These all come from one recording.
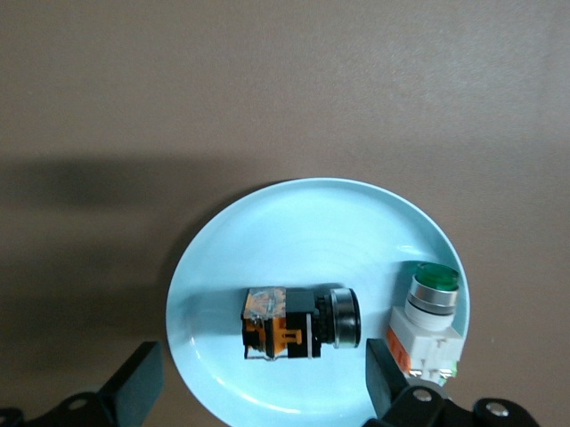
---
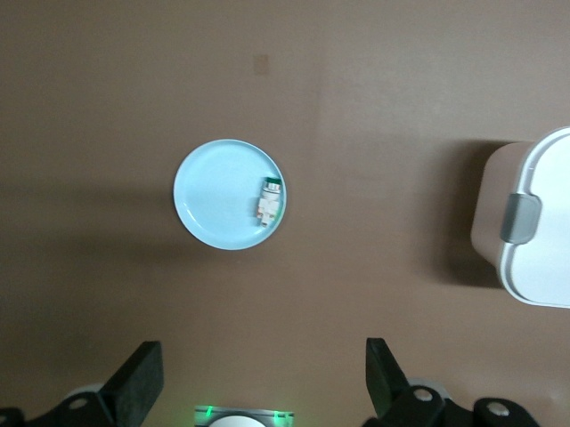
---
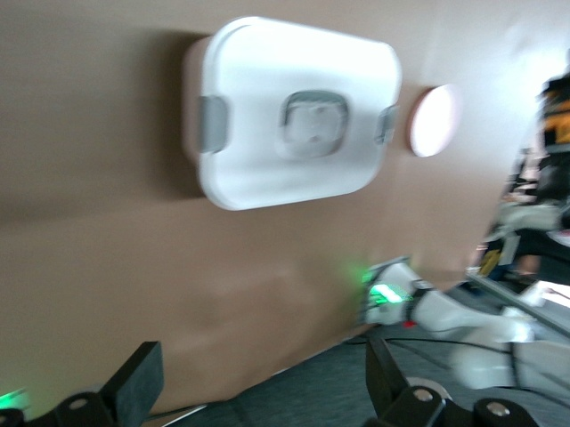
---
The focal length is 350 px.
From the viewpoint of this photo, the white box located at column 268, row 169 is 19.0in away.
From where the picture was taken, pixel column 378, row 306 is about 41.8in away.
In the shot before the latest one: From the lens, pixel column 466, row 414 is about 4.0in away.
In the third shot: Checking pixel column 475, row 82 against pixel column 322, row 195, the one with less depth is pixel column 322, row 195.
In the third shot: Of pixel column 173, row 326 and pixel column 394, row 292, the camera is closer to pixel column 173, row 326.
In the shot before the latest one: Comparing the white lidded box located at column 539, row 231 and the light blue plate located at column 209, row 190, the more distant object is the light blue plate.
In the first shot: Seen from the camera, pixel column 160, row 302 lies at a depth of 8.8in.
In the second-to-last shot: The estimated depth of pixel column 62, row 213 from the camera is 23.5in.
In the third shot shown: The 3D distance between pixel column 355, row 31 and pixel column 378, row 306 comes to 30.1in.
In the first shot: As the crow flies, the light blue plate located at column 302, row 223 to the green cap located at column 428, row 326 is 3.7in.
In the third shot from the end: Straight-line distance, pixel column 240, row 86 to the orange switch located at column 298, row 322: 5.3in.
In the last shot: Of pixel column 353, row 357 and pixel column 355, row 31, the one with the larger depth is pixel column 353, row 357.
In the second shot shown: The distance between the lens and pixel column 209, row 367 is 26.2in.
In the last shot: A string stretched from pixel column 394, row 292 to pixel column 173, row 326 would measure 25.3in.
